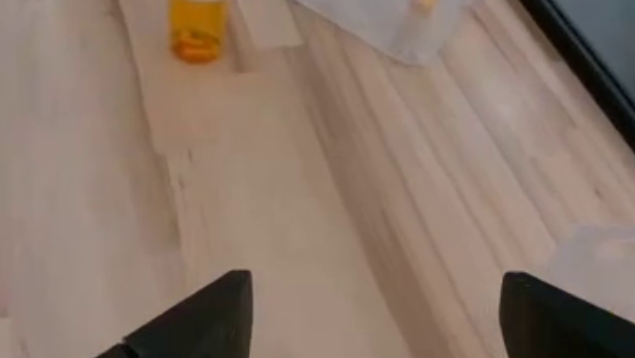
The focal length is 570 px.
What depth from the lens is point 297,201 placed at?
37.4cm

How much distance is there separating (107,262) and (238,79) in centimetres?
17.3

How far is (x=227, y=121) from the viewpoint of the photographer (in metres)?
0.402

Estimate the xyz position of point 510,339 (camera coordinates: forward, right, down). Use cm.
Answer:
(10.0, 3.5, 2.9)

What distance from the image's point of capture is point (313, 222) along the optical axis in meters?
0.368

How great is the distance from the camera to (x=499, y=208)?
1.345ft

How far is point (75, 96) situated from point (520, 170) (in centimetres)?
33.0

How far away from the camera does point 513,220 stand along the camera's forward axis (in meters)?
0.406

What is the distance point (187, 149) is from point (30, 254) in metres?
0.115

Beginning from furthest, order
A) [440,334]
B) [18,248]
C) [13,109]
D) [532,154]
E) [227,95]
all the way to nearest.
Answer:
[532,154], [227,95], [13,109], [440,334], [18,248]

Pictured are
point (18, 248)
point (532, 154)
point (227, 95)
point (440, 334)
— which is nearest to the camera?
point (18, 248)

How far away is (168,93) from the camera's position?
40.6cm

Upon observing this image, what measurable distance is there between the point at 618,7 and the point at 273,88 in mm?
2257

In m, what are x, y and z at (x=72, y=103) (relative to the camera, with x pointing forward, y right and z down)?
(0.383, -0.164, -0.050)

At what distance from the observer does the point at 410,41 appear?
1.543 feet

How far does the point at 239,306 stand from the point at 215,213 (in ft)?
0.883

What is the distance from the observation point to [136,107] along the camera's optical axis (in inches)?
15.46

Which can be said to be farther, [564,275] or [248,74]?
[248,74]

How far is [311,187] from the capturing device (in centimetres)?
38.4

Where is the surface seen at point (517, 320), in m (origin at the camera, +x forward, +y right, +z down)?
(0.096, 0.035, 0.025)

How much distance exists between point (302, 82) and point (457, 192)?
145mm

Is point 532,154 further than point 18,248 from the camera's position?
Yes

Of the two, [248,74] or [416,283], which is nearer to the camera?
[416,283]
